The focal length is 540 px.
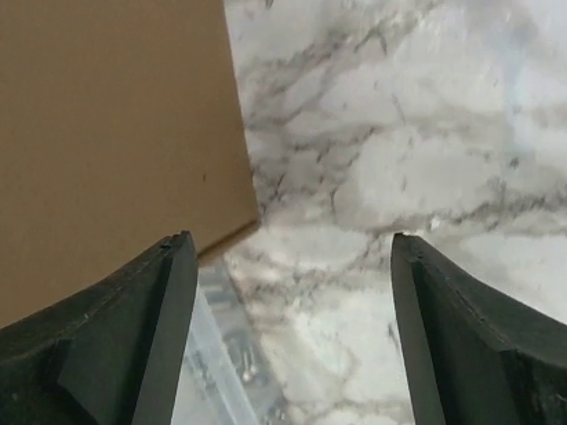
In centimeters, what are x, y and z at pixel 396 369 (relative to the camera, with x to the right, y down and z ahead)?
(6.0, 8.2, 28.7)

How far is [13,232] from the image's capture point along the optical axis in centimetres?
17.5

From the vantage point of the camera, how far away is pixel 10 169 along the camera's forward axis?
0.174 meters

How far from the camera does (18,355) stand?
0.074 metres

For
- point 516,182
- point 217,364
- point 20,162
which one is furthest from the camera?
point 217,364

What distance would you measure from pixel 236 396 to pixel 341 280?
0.083 metres

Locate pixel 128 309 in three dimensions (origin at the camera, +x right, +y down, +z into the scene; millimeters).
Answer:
(-28, 18, 103)

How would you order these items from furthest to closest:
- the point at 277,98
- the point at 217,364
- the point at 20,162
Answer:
the point at 217,364
the point at 277,98
the point at 20,162

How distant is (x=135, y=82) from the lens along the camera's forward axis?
21.9 centimetres

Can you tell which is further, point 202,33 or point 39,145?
point 202,33

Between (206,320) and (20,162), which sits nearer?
(20,162)

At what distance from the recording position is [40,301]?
0.183 metres

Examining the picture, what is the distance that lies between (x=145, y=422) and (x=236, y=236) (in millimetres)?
171

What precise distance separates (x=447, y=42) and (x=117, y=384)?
0.191m

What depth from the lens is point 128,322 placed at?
0.338 ft

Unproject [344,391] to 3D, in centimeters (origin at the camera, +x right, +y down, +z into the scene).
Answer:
(3.4, 10.0, 30.7)

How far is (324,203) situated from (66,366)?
20.7 centimetres

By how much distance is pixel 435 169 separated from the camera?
0.244 m

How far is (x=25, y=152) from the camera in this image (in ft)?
0.584

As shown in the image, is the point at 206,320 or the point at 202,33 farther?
the point at 206,320

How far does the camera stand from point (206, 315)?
0.289m

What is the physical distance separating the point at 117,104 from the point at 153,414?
13.1 cm

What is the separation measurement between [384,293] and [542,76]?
128 millimetres
